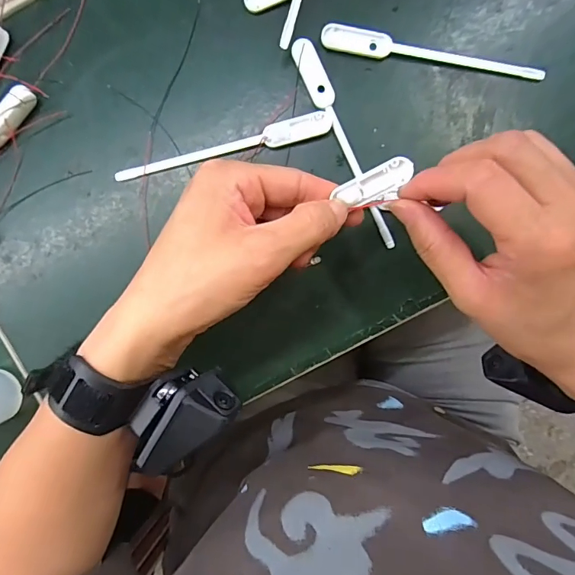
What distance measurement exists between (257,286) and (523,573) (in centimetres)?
18.2

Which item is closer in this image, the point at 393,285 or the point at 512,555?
the point at 512,555

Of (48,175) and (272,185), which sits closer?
(272,185)

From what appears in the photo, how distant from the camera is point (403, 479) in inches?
10.37

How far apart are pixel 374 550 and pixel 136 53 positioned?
12.95 inches

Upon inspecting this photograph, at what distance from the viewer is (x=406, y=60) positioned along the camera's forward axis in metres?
0.28

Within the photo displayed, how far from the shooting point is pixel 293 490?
10.60 inches

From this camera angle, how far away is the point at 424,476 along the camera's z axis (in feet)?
0.87

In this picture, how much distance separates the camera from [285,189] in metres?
0.22

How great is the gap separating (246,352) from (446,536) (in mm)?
157

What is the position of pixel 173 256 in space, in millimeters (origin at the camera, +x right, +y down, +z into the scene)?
(-52, -14, 197)

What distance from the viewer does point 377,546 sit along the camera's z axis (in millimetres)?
224

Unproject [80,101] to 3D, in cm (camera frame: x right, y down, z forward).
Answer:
(-13.7, -12.3, 28.5)

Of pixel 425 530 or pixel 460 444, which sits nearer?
pixel 425 530

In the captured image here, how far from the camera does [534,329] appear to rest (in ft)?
0.68

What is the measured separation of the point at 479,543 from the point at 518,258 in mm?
144

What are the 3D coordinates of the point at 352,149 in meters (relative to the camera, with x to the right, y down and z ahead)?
(0.043, -0.090, 0.283)

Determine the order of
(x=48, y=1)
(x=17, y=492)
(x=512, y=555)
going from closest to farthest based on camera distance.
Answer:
(x=512, y=555) → (x=17, y=492) → (x=48, y=1)

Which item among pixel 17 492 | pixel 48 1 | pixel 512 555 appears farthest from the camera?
pixel 48 1

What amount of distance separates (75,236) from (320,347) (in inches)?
7.24

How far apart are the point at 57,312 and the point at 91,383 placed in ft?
0.38

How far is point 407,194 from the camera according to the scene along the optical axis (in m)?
0.21

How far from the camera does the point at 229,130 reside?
290mm
